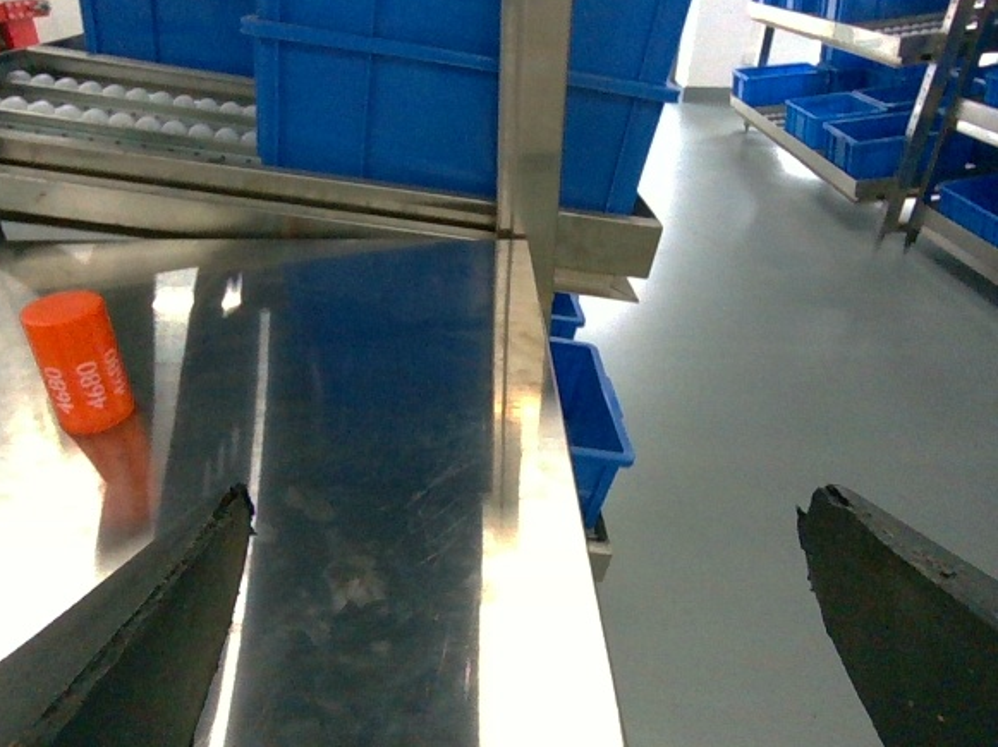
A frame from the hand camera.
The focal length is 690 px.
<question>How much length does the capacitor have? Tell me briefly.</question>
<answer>It measures roughly 9.6 cm.</answer>
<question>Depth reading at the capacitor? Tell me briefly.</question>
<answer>It's roughly 42.4 cm from the lens.</answer>
